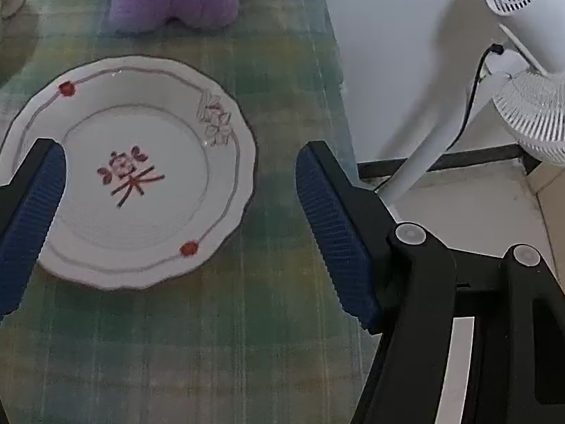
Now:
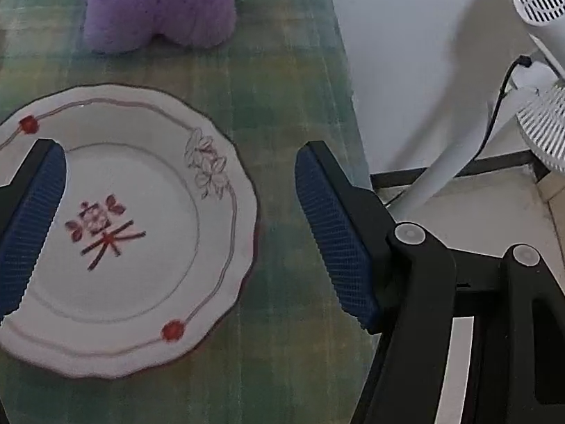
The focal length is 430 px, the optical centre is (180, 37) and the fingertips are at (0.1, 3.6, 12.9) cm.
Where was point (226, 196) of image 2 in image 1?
[231, 143]
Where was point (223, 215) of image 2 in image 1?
[228, 158]
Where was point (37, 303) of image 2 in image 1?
[74, 237]
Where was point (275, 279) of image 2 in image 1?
[271, 215]
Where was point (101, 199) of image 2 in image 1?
[127, 149]
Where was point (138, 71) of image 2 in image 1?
[156, 47]
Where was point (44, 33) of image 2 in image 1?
[72, 17]
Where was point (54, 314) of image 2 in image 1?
[89, 243]
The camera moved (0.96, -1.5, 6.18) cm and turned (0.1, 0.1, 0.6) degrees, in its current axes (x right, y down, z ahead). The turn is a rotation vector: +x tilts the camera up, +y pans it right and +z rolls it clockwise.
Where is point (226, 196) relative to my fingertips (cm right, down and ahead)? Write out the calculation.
In image 1: (231, 143)
Lens distortion: too large to triangulate
Depth ≈ 22.0 cm
Right of the camera ≈ 2.5 cm
Down from the camera ≈ 8.6 cm
From the fingertips = (right, down, depth) − fingertips = (2.5, 8.6, 22.0) − (0.1, 3.6, 12.9) = (2.4, 5.0, 9.1) cm
Between the fingers? no
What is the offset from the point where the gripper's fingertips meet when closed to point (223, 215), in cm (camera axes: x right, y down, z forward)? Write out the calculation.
In image 1: (228, 158)
Lens distortion: too large to triangulate
Depth ≈ 21.5 cm
Right of the camera ≈ 2.3 cm
Down from the camera ≈ 9.5 cm
From the fingertips = (right, down, depth) − fingertips = (2.3, 9.5, 21.5) − (0.1, 3.6, 12.9) = (2.2, 5.9, 8.6) cm
Between the fingers? no
